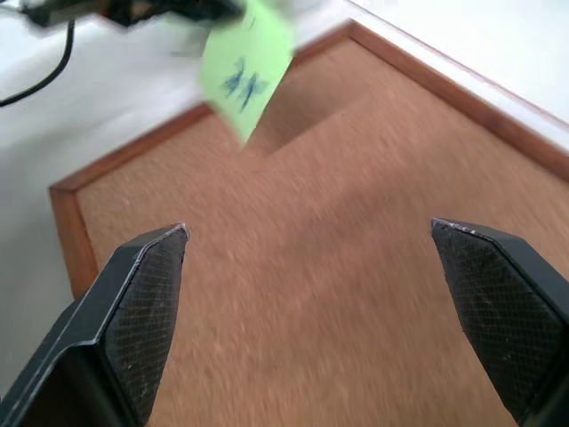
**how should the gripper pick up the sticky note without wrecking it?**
Pinch it lightly near an edge and move slowly so the thin paper doesn't crease or tear.

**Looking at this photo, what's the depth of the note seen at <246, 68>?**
20.6 cm

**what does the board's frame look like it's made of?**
The frame looks like wood.

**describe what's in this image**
A brown board with a wooden frame seen between two dark gripper fingers, with a blurry green note with dark handwriting near the top and a dark object next to it.

